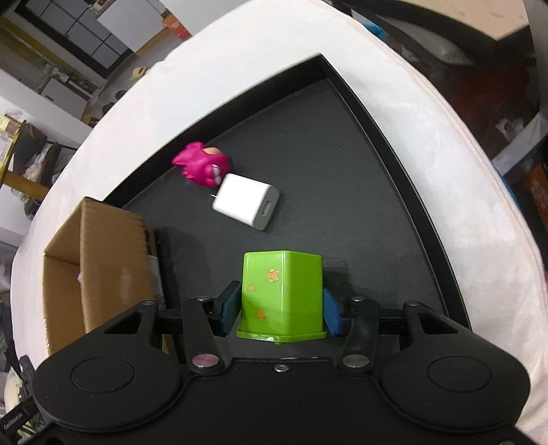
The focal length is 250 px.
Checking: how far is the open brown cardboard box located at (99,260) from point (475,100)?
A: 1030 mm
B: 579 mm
B
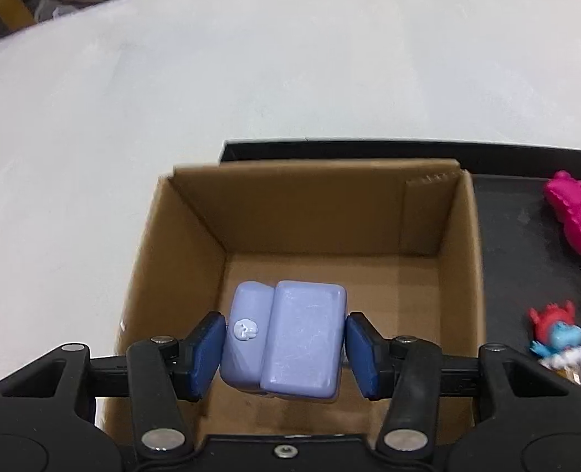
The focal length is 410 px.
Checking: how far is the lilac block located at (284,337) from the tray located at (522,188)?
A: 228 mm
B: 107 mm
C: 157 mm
A
